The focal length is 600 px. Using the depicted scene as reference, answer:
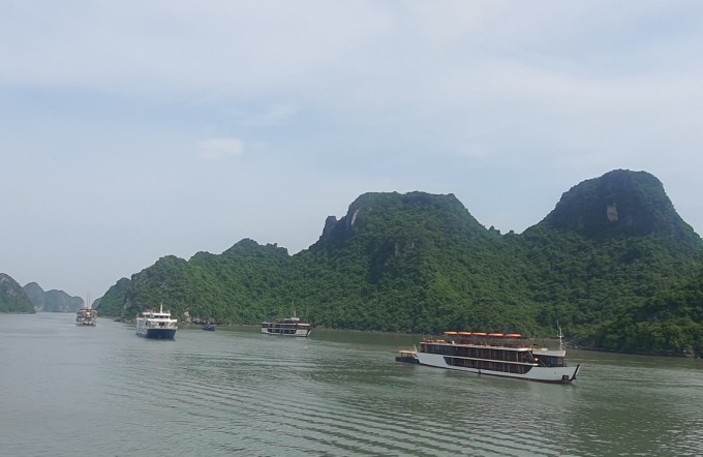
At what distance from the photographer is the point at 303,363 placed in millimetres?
71688

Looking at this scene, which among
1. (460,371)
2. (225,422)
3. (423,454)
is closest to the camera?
(423,454)

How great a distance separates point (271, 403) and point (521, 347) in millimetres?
32491

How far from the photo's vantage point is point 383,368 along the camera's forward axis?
2697 inches

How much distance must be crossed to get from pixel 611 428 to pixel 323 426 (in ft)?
59.5

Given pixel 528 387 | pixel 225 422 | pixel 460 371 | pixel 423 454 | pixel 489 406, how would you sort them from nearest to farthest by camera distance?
pixel 423 454
pixel 225 422
pixel 489 406
pixel 528 387
pixel 460 371

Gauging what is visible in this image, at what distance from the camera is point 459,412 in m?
40.9

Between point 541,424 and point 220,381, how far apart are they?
91.1 ft

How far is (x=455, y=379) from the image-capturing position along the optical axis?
201 feet

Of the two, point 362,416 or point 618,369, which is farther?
point 618,369

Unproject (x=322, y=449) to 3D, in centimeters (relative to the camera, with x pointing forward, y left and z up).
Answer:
(2988, 147, -1099)

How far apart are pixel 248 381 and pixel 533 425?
26.0m

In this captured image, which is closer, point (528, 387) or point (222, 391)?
point (222, 391)

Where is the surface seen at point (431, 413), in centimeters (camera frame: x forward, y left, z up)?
(4016, -536, -1235)

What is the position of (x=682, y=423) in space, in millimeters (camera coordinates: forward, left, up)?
(40000, -22094, -12994)

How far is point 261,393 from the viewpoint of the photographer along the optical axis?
46344 mm

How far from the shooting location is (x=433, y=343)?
7594 cm

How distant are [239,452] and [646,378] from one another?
5187 cm

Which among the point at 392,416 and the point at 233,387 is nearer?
the point at 392,416

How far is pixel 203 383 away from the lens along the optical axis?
5112cm

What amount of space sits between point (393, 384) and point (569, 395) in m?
15.1

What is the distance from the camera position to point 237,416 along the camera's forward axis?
123 ft

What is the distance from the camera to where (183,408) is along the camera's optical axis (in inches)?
1550
